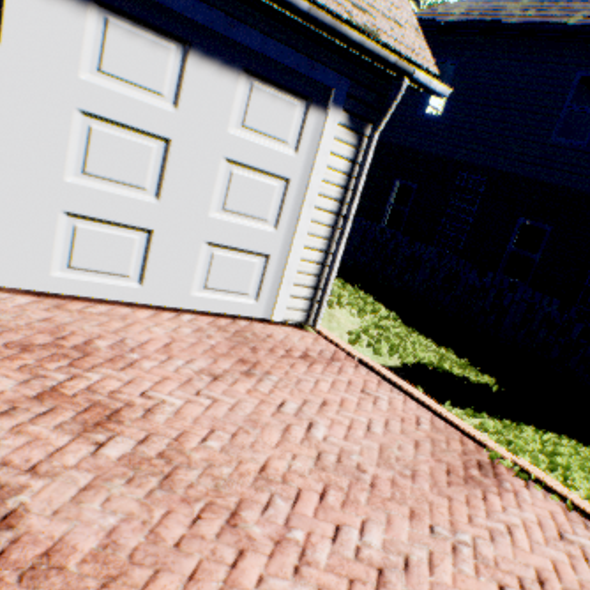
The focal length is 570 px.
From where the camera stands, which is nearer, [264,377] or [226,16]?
[264,377]

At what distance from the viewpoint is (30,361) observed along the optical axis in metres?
4.75

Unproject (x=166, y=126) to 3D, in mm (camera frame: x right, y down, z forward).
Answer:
(-1212, -1599, 6275)

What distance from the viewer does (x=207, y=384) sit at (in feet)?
17.2

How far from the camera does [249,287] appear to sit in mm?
7333

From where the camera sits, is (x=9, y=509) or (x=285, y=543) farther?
(x=285, y=543)

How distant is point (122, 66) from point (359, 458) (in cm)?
419

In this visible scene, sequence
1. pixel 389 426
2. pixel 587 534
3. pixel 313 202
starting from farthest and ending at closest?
pixel 313 202 → pixel 389 426 → pixel 587 534

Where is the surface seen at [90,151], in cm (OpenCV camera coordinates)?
(-186, -127, 599)

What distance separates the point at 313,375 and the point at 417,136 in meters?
13.4

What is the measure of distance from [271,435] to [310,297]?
11.2 feet

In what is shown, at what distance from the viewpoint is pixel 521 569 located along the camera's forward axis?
3.60 m

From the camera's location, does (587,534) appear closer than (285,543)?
No

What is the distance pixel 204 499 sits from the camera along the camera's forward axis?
11.5ft

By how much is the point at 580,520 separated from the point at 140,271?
17.0 ft

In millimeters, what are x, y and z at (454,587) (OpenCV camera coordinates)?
(1010, 1858, 3231)

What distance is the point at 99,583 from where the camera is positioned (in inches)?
105

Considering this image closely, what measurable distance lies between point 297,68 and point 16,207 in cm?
320

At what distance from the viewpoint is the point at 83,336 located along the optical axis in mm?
5536

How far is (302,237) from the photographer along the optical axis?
7.45 meters

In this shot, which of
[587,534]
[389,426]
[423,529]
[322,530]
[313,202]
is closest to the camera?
[322,530]

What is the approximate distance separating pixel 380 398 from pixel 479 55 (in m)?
13.4

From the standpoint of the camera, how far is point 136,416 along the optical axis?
434 cm
